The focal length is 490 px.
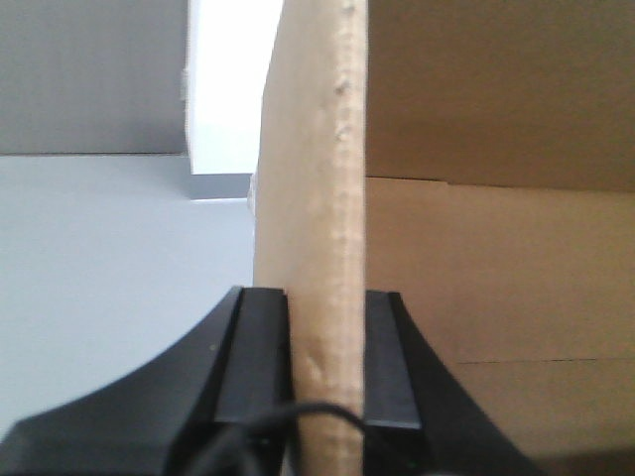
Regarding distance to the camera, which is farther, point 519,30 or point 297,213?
point 519,30

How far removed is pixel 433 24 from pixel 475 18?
0.051 ft

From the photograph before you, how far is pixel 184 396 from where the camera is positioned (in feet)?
0.220

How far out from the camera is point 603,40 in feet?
0.577

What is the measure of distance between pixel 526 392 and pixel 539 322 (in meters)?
0.050

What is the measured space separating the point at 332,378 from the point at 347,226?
2.4 cm

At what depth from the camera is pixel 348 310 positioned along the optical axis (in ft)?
0.255

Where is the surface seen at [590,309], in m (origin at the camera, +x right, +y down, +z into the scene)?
(0.210, 0.070, 0.362)

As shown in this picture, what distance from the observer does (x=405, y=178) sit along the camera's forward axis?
35.1 cm

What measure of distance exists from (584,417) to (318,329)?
0.336 meters

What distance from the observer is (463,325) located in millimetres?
343

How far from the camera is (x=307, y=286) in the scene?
3.61 inches

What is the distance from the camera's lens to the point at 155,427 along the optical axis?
5.9 cm

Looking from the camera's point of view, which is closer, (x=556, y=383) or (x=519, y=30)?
(x=519, y=30)

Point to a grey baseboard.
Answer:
(220, 184)

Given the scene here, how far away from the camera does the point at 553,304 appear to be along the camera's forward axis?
36.0 cm

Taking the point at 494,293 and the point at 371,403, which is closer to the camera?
the point at 371,403

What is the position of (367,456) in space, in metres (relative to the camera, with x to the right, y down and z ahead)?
(0.009, 0.035, 0.071)
